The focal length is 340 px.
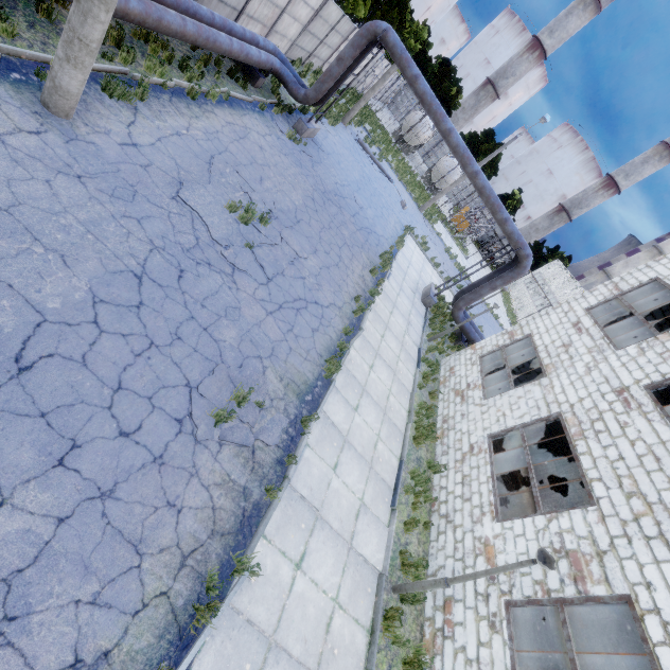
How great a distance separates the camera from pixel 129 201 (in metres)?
6.73

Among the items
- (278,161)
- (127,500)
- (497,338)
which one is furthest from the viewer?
(497,338)

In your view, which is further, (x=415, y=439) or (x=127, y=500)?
(x=415, y=439)

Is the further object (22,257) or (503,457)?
(503,457)

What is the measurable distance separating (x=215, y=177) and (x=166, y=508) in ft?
26.7

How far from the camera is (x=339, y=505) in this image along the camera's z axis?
708cm

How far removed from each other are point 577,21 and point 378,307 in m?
99.5

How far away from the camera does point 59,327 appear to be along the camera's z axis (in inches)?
189

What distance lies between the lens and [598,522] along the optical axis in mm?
6624

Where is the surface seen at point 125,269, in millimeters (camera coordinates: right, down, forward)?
(-3675, -1142, 5968)

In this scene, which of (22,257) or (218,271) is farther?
(218,271)

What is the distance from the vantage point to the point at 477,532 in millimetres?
8083

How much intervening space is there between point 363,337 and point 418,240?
15242 mm

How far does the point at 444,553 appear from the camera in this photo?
821 cm

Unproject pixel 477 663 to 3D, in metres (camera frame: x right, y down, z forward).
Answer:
(2.59, 5.96, 6.14)

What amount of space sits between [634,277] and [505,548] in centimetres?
1019

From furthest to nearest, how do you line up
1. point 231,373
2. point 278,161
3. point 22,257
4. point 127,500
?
point 278,161
point 231,373
point 22,257
point 127,500

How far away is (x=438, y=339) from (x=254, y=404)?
12.4m

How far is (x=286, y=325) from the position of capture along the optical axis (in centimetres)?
856

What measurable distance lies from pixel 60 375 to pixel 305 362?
16.1 feet

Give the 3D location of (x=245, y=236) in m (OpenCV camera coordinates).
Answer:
(-2.38, -2.60, 9.02)

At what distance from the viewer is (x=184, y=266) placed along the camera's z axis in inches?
276

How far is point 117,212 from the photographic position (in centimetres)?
640
